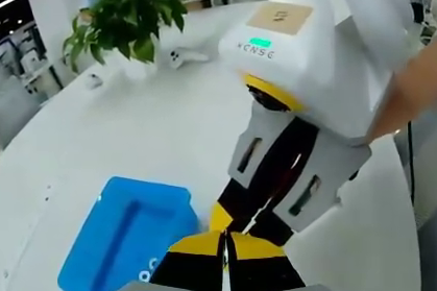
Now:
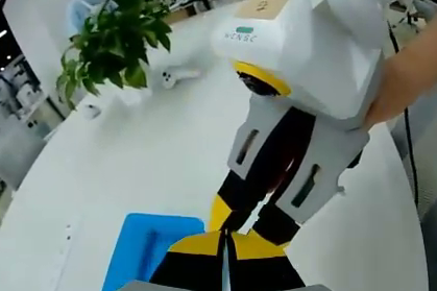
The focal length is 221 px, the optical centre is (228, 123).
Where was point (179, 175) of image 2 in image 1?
[172, 149]
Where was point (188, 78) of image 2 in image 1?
[195, 61]
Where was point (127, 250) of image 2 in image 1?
[104, 215]
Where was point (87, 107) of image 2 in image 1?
[89, 77]
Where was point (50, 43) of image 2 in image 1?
[63, 12]
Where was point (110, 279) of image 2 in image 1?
[80, 241]
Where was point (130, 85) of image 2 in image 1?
[137, 57]
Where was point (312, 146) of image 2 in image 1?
moved
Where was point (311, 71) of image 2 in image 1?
moved
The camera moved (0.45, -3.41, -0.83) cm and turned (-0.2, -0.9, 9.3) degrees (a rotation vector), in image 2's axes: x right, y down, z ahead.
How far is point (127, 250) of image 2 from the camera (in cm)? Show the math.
Same point in image 1: (104, 215)
Lens distortion: too large to triangulate
Depth ≈ 24.3 cm
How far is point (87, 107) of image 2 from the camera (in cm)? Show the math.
Same point in image 1: (89, 77)
Lens distortion: too large to triangulate
Depth ≈ 71.2 cm
